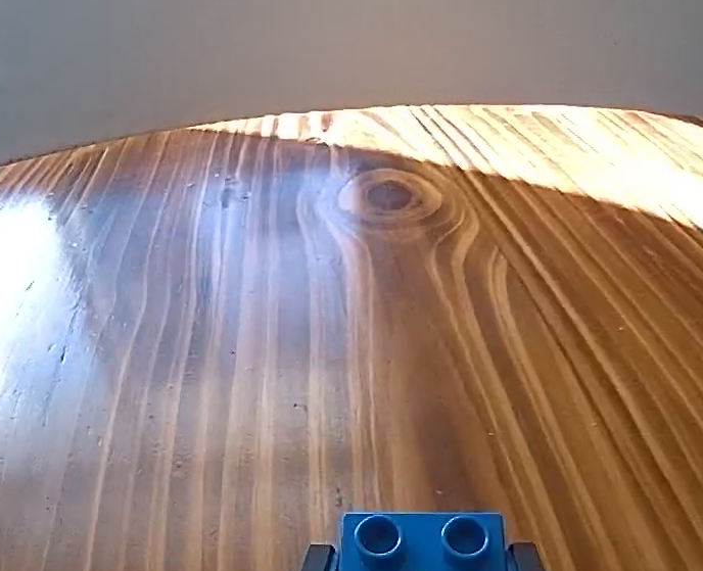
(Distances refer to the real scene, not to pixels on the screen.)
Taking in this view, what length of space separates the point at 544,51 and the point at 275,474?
1.026 meters

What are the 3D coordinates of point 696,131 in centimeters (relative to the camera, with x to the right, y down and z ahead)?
(32.3, -16.2, 53.0)

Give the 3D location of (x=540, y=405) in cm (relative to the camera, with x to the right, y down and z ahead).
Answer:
(7.2, 4.5, 22.9)

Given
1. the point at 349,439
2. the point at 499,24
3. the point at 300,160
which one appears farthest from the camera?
the point at 499,24

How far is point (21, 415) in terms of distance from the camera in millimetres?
241

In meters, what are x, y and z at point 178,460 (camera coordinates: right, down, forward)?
(-0.064, 0.061, 0.216)

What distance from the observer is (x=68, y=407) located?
24.3 centimetres

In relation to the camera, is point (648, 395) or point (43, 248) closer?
point (648, 395)

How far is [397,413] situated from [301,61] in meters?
0.901

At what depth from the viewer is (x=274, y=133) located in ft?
1.650

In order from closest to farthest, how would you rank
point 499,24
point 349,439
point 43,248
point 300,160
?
point 349,439 → point 43,248 → point 300,160 → point 499,24

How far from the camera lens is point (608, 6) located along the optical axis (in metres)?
0.993

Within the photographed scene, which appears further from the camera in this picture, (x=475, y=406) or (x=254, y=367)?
(x=254, y=367)

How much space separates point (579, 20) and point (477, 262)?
2.944 ft

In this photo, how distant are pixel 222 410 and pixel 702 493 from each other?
0.596ft

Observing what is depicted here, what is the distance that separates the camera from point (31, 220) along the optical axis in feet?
1.339

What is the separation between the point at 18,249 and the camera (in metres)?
0.370

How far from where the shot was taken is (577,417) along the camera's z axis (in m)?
0.223

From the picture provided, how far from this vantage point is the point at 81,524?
19.2cm

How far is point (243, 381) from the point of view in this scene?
250 mm

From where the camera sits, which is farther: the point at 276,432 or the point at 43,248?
the point at 43,248

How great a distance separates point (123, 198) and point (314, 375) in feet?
0.791

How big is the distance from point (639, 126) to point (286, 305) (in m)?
0.401
